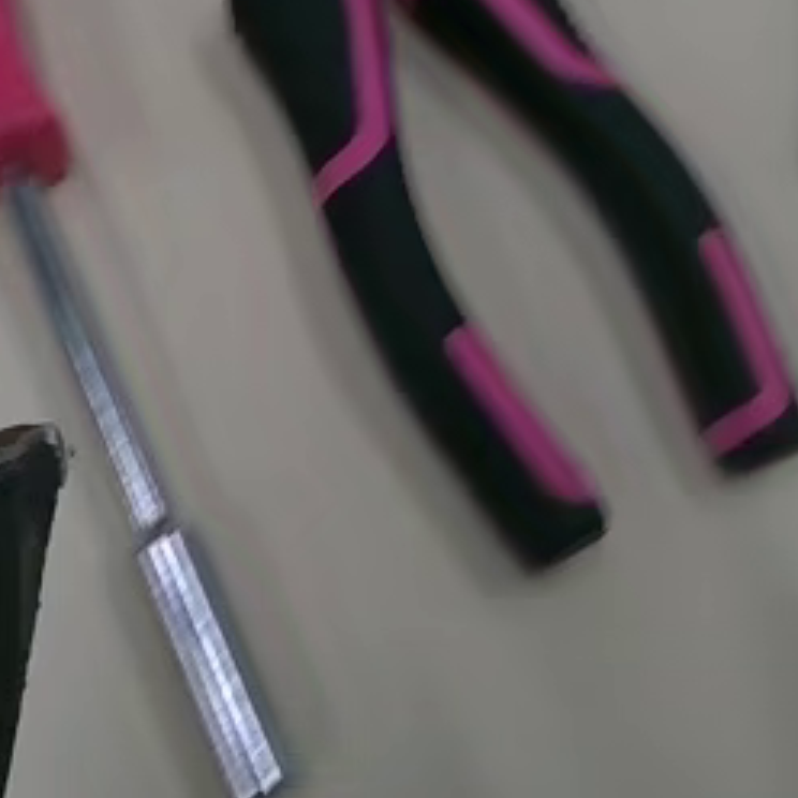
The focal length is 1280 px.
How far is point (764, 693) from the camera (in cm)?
16.7
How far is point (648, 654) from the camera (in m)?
0.167
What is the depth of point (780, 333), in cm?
18.7
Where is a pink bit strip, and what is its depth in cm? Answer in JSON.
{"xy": [535, 445], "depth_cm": 15.9}
